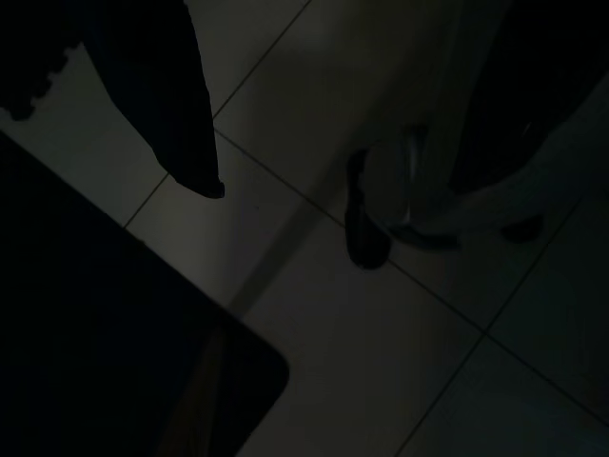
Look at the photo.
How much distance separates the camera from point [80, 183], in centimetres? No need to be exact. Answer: About 71 centimetres from the camera.
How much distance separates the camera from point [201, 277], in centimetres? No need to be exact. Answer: It's 67 centimetres away.
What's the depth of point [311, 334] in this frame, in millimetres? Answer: Estimated at 649 millimetres.
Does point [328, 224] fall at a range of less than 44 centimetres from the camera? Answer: no
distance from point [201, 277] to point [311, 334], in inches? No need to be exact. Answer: About 9 inches, straight-line.
